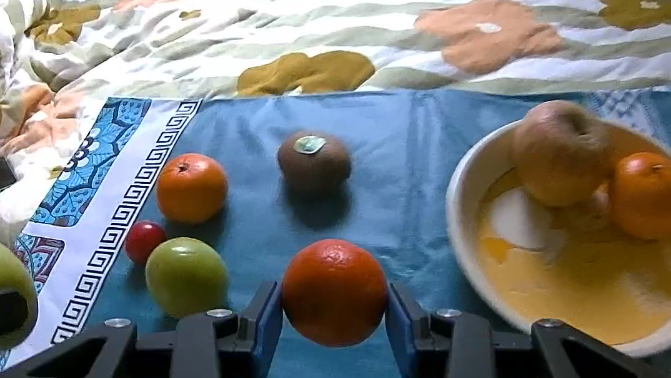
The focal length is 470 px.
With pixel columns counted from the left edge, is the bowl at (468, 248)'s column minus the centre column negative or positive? positive
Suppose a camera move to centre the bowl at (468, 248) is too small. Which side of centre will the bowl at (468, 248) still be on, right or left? right
